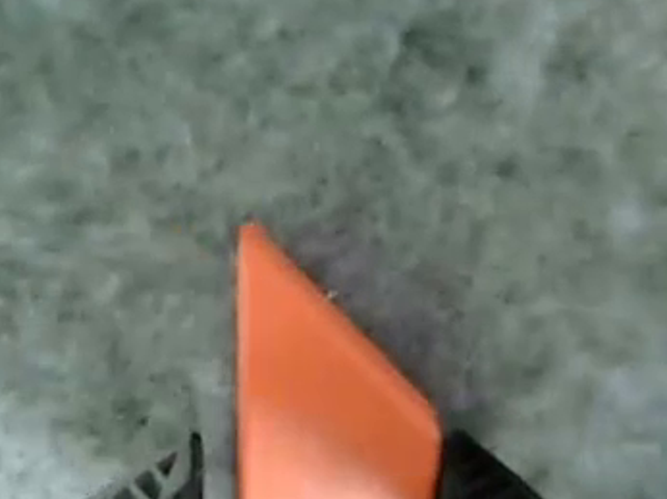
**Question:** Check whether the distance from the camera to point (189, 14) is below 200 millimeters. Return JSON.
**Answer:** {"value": true}

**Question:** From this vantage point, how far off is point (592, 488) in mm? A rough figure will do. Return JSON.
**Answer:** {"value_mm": 124}

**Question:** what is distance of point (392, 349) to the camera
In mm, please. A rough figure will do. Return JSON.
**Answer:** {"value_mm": 115}

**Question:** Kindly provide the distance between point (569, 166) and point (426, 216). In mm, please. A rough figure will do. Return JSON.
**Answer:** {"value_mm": 18}

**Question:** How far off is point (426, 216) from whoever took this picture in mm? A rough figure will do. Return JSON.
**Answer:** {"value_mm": 109}

